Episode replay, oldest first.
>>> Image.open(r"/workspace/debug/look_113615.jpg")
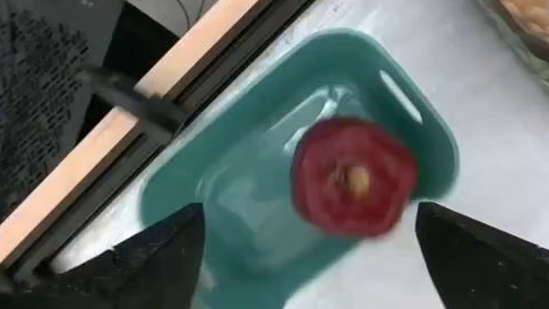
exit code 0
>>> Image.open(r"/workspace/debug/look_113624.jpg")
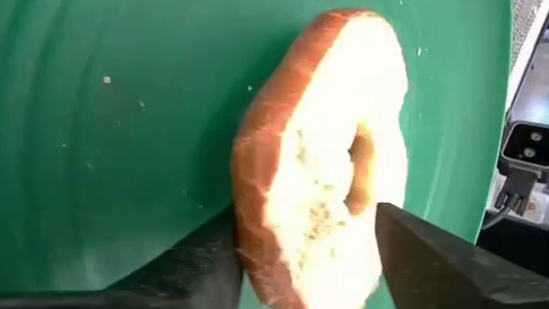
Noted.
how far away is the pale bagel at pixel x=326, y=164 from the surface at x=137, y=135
52 mm.

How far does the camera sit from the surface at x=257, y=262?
90 mm.

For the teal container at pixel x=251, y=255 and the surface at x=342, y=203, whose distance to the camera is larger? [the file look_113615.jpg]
The teal container at pixel x=251, y=255.

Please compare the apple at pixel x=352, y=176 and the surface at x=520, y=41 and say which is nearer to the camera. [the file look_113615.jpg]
The apple at pixel x=352, y=176.

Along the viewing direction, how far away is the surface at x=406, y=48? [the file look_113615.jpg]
235 mm.

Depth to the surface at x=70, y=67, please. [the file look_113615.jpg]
515 mm.

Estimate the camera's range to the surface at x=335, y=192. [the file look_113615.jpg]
158 mm.

